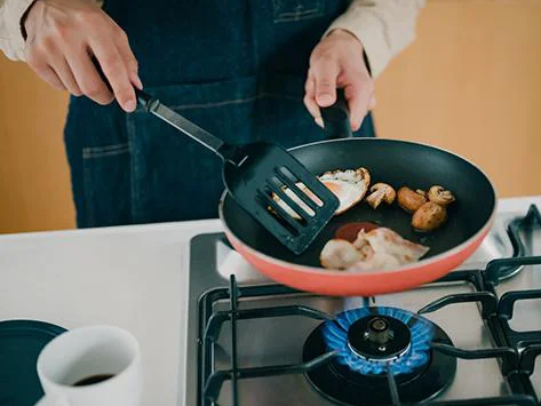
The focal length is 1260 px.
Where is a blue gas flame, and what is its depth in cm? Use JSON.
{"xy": [380, 366], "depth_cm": 109.6}
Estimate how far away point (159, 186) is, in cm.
159.3
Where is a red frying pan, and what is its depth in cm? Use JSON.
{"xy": [391, 216], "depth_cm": 125.9}
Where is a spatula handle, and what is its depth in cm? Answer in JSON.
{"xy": [176, 120], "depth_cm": 115.7}
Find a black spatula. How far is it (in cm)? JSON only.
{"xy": [263, 182], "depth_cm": 118.3}
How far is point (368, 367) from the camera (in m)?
1.097
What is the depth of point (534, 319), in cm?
118.2
